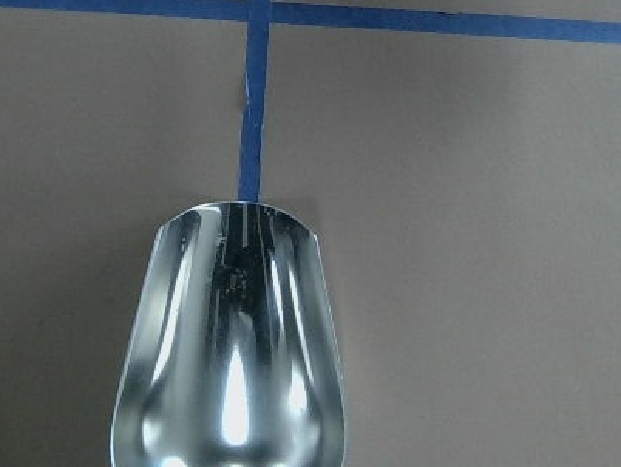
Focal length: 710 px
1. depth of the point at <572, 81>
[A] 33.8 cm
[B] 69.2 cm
A
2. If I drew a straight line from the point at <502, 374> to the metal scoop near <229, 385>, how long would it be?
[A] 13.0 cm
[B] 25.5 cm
A
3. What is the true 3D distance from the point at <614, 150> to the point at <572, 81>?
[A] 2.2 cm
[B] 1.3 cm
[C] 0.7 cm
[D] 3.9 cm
D
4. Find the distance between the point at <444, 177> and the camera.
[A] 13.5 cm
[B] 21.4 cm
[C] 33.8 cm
C
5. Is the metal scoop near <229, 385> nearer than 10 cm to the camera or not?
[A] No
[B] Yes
A
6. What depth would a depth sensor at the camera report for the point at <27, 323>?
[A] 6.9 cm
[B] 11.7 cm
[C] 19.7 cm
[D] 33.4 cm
D
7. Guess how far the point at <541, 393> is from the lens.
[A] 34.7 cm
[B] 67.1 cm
A
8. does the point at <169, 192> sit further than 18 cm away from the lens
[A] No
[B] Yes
B
